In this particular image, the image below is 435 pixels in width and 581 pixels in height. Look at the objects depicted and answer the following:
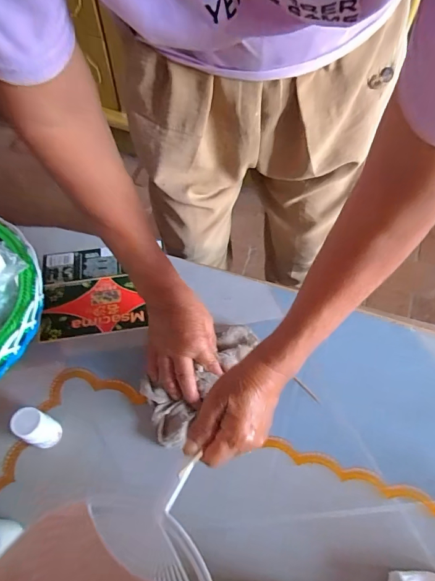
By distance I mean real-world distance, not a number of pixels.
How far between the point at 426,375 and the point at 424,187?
307 millimetres

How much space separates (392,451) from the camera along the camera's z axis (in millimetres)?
414

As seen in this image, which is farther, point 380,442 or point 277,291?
point 277,291

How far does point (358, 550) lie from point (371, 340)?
251 millimetres

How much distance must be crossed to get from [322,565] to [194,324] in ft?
0.93

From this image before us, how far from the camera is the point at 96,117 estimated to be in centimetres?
35.0

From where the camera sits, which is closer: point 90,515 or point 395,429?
point 90,515

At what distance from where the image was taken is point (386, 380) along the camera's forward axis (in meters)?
0.47

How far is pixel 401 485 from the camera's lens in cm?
39.5

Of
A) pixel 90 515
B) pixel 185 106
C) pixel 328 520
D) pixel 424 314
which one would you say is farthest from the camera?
pixel 424 314

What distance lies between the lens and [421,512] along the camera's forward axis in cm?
37.8

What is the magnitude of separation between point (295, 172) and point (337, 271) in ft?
0.92

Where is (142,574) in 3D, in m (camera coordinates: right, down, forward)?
(-0.058, 0.220, 0.274)

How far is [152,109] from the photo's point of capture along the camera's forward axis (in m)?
0.50

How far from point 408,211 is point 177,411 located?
313mm

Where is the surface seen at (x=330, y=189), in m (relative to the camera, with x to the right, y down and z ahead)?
(0.168, -0.146, 0.568)

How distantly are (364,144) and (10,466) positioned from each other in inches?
23.25

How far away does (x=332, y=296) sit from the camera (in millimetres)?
301

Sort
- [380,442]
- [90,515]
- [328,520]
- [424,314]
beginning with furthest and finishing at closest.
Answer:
[424,314]
[380,442]
[328,520]
[90,515]

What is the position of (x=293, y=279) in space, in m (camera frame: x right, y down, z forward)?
(0.151, -0.017, 0.744)

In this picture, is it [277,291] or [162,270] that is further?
[277,291]

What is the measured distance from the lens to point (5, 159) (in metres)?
1.58

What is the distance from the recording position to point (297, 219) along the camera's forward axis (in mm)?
602
